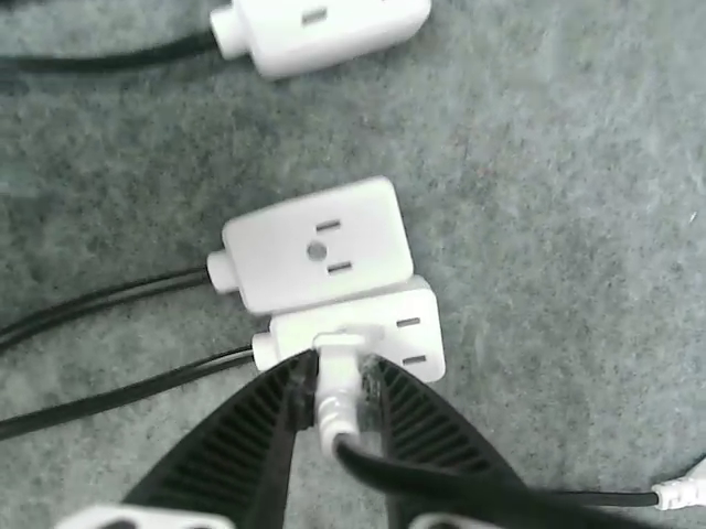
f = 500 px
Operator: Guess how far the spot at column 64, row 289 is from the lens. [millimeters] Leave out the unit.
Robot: 139
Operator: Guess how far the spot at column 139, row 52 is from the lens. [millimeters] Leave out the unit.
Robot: 128
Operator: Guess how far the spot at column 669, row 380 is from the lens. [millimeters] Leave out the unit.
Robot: 187
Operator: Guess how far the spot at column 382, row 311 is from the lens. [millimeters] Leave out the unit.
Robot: 137
